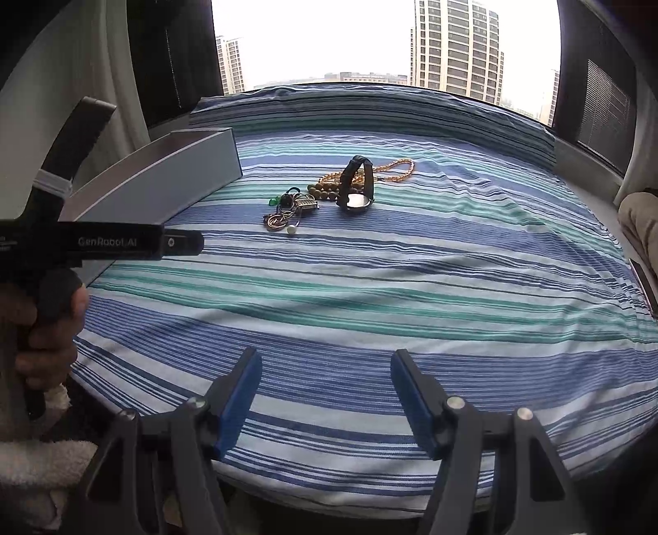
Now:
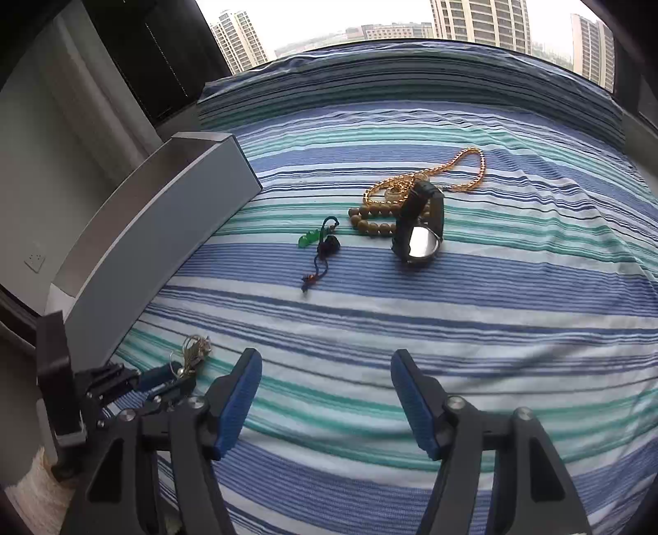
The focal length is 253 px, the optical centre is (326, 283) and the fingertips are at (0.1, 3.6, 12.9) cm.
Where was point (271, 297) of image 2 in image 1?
[245, 230]
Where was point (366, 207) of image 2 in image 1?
[320, 184]
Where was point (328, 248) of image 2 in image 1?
[291, 205]
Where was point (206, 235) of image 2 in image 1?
[194, 199]
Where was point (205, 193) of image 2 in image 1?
[202, 165]
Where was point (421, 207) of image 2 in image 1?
[356, 170]
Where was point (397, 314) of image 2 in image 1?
[338, 236]
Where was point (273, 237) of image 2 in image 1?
[248, 200]
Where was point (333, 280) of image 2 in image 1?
[293, 221]
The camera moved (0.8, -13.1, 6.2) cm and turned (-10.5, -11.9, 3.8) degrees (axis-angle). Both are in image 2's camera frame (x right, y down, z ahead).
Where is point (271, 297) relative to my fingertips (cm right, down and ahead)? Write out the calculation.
Same point in image 1: (245, 230)
Lens distortion: small
With the camera's turn undone = (245, 230) rotated by (10.5, 11.9, -3.8) degrees = (293, 187)
Disparity in y = 187 - 297 = -110 px
Pixels from centre = 187 - 283 = -96 px
Depth = (focal length * move down - pixels from centre * move ahead) / disparity = (253 * (-13.1) - (-96) * 6.2) / (-110) = (-3314.3 - (-595.2)) / (-110) = -2719.1 / (-110) = 24.7 cm
Right of the camera = (x - centre x) * depth / focal length = (271 - 326) * 24.7 / 253 = -5.4 cm
Down from the camera = (y - centre y) * depth / focal length = (297 - 283) * 24.7 / 253 = 1.4 cm
From the fingertips = (right, down, depth) - fingertips = (-5.4, 1.4, 24.7) - (0.1, 3.6, 12.9) = (-5.5, -2.2, 11.8) cm
If I closed now, would that point be between the fingertips? no
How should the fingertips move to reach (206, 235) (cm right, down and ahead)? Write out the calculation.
Same point in image 1: (194, 199)
Lens distortion: too large to triangulate
Estimated depth: about 31.4 cm
Right of the camera: about -16.5 cm
Down from the camera: about -6.7 cm
From the fingertips = (right, down, depth) - fingertips = (-16.5, -6.7, 31.4) - (0.1, 3.6, 12.9) = (-16.6, -10.3, 18.5) cm
If I closed now, would that point be between the fingertips? no
